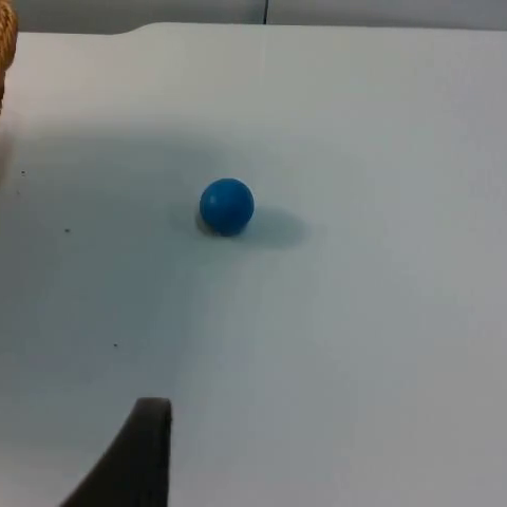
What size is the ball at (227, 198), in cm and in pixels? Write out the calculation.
Real size ≈ 4.7 cm
Edges: (220, 235), (232, 178)
Size in pixels = √((232 − 220)² + (235 − 178)²) = 58 px
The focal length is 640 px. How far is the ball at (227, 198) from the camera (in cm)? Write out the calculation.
Distance from the camera = focal length × real size / size in pixels = 640 × 4.7 / 58 = 51.9 cm
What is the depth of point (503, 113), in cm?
64.5
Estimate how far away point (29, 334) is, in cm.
46.1
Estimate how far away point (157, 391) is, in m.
0.433
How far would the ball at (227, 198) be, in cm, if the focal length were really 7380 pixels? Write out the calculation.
Distance from the camera = focal length × real size / size in pixels = 7380 × 4.7 / 58 = 598.0 cm
